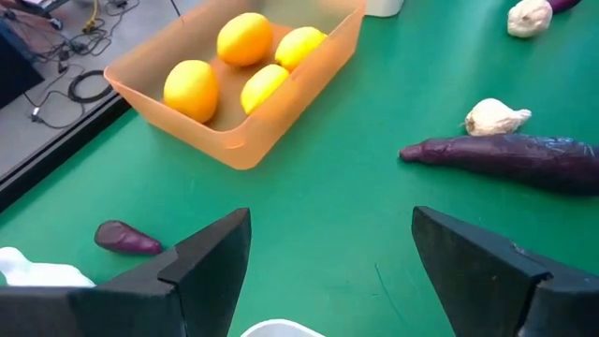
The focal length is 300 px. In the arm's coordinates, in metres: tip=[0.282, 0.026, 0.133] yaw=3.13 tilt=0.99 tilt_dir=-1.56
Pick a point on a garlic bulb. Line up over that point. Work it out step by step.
Garlic bulb: pixel (491, 120)
Going straight down, the gripper lands at: (324, 312)
Gap right in the image ≈ 0.157 m
Gap up in the image ≈ 0.149 m
Image right, in the arm's axes = (cos(yaw), sin(yaw)) = (cos(3.13), sin(3.13)) = (-1.000, 0.012)
Image up, in the arm's axes = (-sin(yaw), cos(yaw)) = (-0.012, -1.000)
Move = gap right · image right + gap up · image up = 0.157 · (-1.000, 0.012) + 0.149 · (-0.012, -1.000) = (-0.159, -0.147) m
Goal = tip + move = (0.282, 0.026) + (-0.159, -0.147) = (0.123, -0.121) m
Length of the move = √((-0.159)² + (-0.147)²) = 0.217 m
Lined up before the move (within 0.02 m)? 0.217 ≥ 0.02, so no
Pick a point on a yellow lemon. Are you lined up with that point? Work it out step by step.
Yellow lemon: pixel (260, 85)
Going straight down, the gripper lands at: (324, 312)
Gap right in the image ≈ -0.055 m
Gap up in the image ≈ 0.206 m
Image right, in the arm's axes = (cos(yaw), sin(yaw)) = (cos(3.13), sin(3.13)) = (-1.000, 0.012)
Image up, in the arm's axes = (-sin(yaw), cos(yaw)) = (-0.012, -1.000)
Move = gap right · image right + gap up · image up = -0.055 · (-1.000, 0.012) + 0.206 · (-0.012, -1.000) = (0.053, -0.207) m
Goal = tip + move = (0.282, 0.026) + (0.053, -0.207) = (0.335, -0.181) m
Length of the move = √(0.053² + (-0.207)²) = 0.214 m
Lined up (within 0.02 m)? 0.214 ≥ 0.02, so no
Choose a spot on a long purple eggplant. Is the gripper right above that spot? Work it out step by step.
Long purple eggplant: pixel (552, 163)
Going straight down, the gripper lands at: (324, 312)
Gap right in the image ≈ 0.184 m
Gap up in the image ≈ 0.096 m
Image right, in the arm's axes = (cos(yaw), sin(yaw)) = (cos(3.13), sin(3.13)) = (-1.000, 0.012)
Image up, in the arm's axes = (-sin(yaw), cos(yaw)) = (-0.012, -1.000)
Move = gap right · image right + gap up · image up = 0.184 · (-1.000, 0.012) + 0.096 · (-0.012, -1.000) = (-0.185, -0.094) m
Goal = tip + move = (0.282, 0.026) + (-0.185, -0.094) = (0.097, -0.068) m
Length of the move = √((-0.185)² + (-0.094)²) = 0.208 m
Lined up (within 0.02 m)? 0.208 ≥ 0.02, so no
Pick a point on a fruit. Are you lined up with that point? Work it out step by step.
Fruit: pixel (244, 40)
Going straight down, the gripper lands at: (324, 312)
Gap right in the image ≈ -0.082 m
Gap up in the image ≈ 0.297 m
Image right, in the arm's axes = (cos(yaw), sin(yaw)) = (cos(3.13), sin(3.13)) = (-1.000, 0.012)
Image up, in the arm's axes = (-sin(yaw), cos(yaw)) = (-0.012, -1.000)
Move = gap right · image right + gap up · image up = -0.082 · (-1.000, 0.012) + 0.297 · (-0.012, -1.000) = (0.078, -0.298) m
Goal = tip + move = (0.282, 0.026) + (0.078, -0.298) = (0.360, -0.272) m
Length of the move = √(0.078² + (-0.298)²) = 0.308 m
Lined up (within 0.02 m)? 0.308 ≥ 0.02, so no
